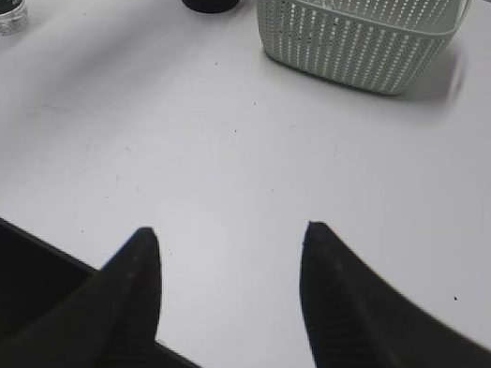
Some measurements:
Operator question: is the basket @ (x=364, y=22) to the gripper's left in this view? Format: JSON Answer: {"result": false}
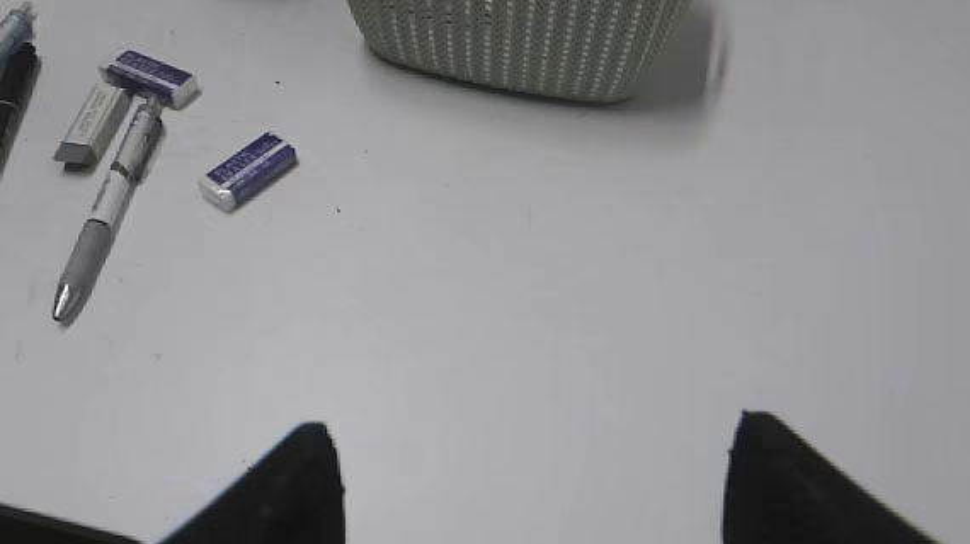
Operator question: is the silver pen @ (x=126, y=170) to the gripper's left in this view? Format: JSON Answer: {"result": true}
